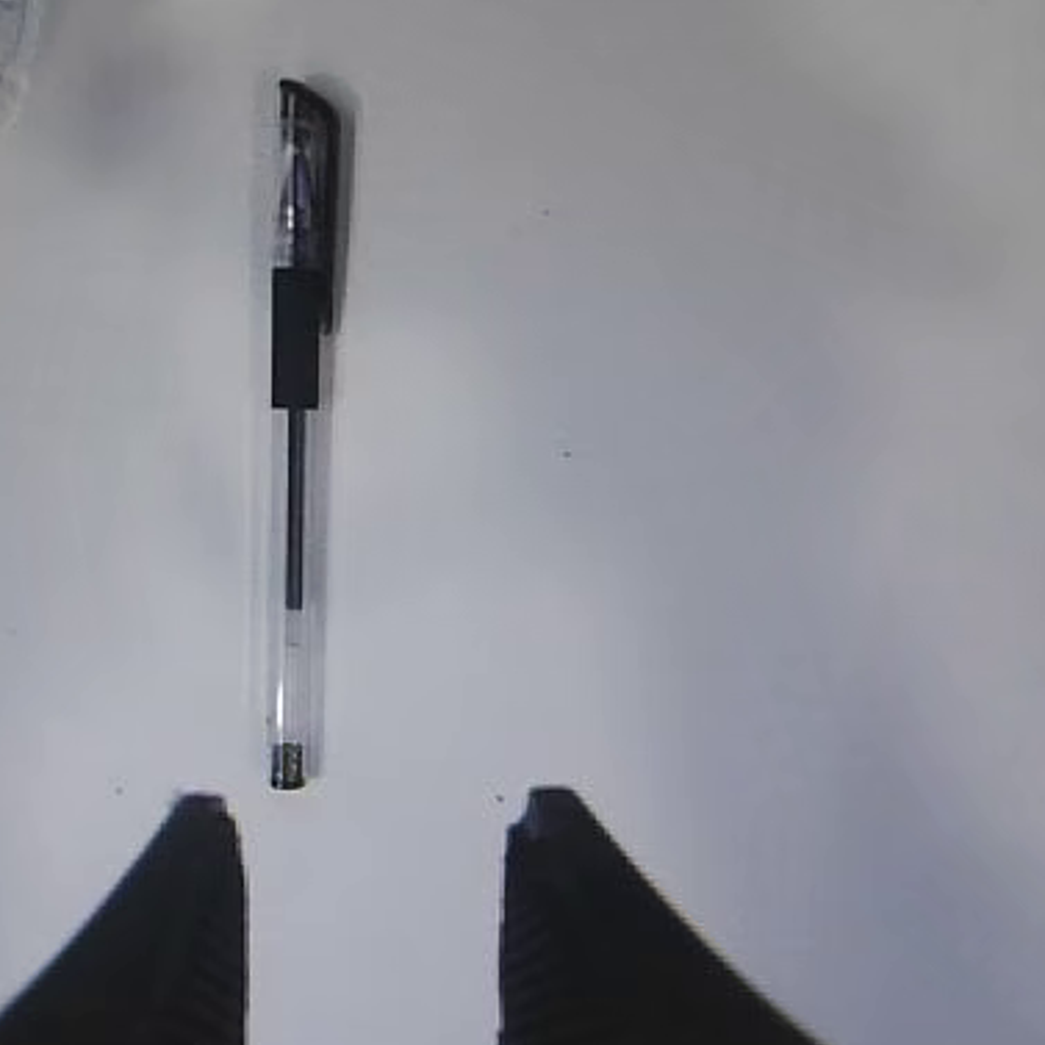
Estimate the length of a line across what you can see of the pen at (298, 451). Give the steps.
Real span ≈ 15.1 cm
Edge pixels: (288, 788), (309, 90)
Apparent span = √((309 - 288)² + (788 - 90)²) = 698 px
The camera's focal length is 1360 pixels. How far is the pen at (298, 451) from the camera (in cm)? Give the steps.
Distance from the camera = focal length · real span / apparent span = 1360 · 15.1 / 698 = 29.4 cm
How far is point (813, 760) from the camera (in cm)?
27.4
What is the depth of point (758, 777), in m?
0.277
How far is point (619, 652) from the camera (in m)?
0.283
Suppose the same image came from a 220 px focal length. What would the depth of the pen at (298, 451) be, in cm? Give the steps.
Distance from the camera = focal length · real span / apparent span = 220 · 15.1 / 698 = 4.8 cm
